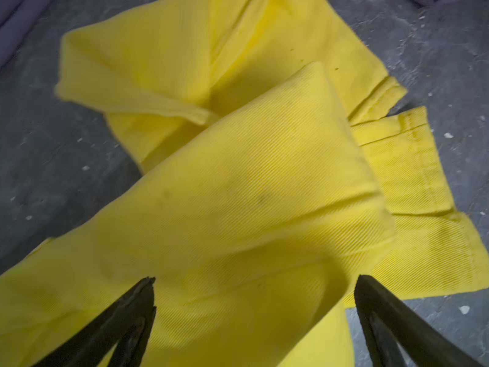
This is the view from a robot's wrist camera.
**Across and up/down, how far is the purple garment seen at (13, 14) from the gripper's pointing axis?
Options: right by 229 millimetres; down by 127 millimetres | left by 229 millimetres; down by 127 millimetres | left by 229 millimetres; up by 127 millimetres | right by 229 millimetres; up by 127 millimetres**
left by 229 millimetres; up by 127 millimetres

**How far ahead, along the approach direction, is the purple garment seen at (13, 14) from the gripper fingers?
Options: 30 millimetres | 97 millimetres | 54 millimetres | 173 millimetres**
173 millimetres

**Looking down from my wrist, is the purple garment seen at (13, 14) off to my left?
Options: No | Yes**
Yes

